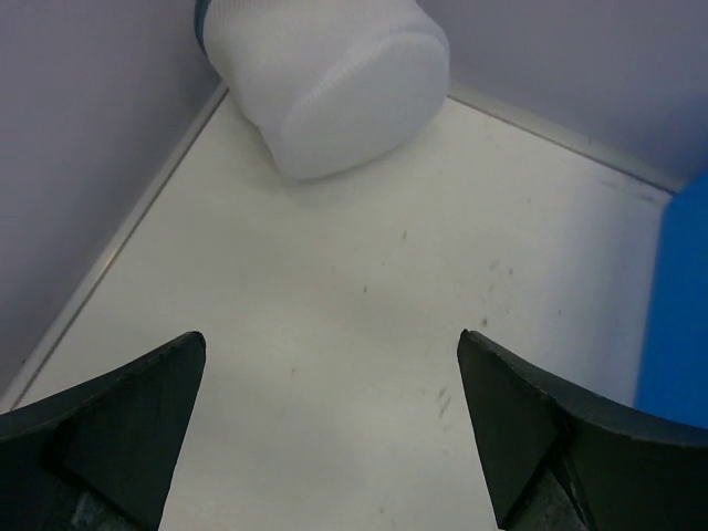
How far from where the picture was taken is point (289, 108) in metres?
0.30

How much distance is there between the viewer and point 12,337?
0.34 metres

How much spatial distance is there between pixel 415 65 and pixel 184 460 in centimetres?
33.5

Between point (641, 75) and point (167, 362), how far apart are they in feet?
1.39

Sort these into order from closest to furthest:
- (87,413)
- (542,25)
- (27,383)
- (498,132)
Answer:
1. (87,413)
2. (27,383)
3. (542,25)
4. (498,132)

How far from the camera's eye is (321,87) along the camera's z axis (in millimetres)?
281

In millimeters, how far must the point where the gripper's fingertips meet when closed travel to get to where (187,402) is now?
51

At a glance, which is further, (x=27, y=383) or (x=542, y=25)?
(x=542, y=25)

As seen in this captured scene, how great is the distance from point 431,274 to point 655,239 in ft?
0.74

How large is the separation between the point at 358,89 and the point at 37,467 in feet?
0.89

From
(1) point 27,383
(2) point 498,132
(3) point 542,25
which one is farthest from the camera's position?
(2) point 498,132

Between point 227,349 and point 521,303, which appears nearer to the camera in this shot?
point 227,349

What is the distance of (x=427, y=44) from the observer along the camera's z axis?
0.29 m

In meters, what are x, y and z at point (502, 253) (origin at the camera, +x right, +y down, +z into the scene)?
(0.130, -0.014, 0.396)

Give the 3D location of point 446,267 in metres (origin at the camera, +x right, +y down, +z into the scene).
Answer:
(0.076, -0.002, 0.388)

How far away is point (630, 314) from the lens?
1.269 feet

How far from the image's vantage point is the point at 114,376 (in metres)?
0.10

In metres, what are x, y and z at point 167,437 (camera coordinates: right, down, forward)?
(-0.053, 0.046, 0.117)

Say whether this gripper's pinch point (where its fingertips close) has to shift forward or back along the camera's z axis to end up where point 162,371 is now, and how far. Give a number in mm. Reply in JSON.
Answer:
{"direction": "back", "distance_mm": 34}

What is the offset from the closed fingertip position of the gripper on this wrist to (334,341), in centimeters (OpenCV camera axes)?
(-1.4, 3.6, 21.2)

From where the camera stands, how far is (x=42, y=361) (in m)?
0.34

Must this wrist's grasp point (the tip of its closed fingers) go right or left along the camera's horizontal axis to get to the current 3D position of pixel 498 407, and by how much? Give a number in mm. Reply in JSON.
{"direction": "right", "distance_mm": 44}

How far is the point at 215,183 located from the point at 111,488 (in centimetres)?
34.3

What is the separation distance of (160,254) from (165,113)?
5.46 inches

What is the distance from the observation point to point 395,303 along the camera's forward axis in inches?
14.74

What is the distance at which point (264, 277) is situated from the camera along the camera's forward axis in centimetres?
37.3

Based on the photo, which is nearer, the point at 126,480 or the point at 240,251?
the point at 126,480
